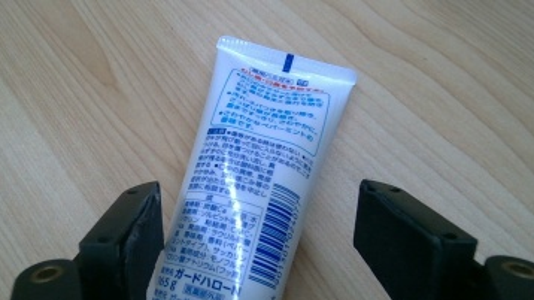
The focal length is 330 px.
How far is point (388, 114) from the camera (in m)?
0.142
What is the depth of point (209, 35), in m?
0.154
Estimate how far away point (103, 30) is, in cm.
15.6
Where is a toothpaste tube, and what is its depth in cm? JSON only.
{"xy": [252, 185], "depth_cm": 10.5}
